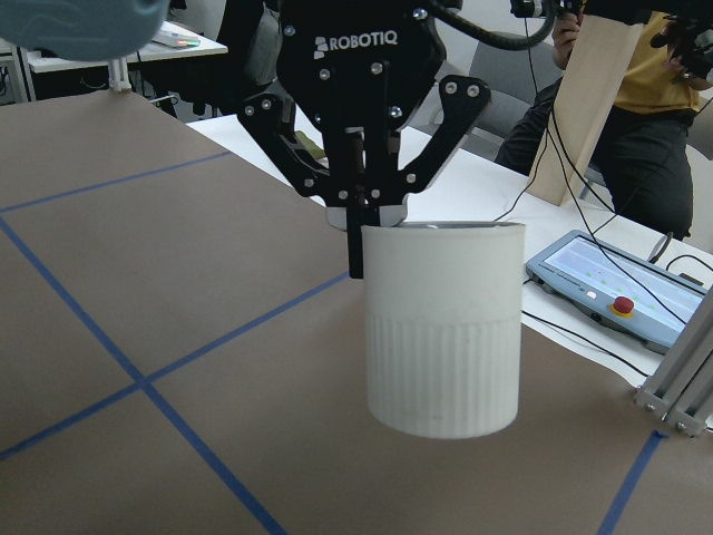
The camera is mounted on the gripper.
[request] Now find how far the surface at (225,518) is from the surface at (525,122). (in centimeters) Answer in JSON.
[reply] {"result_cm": 152.1}
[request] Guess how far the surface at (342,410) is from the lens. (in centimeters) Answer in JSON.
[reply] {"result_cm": 51.2}
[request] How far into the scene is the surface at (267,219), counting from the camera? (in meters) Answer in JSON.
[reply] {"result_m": 0.792}
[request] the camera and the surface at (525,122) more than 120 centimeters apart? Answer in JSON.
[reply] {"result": true}
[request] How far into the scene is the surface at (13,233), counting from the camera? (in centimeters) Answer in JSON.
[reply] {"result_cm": 68.0}
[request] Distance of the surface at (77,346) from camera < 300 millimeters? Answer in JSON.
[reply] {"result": false}
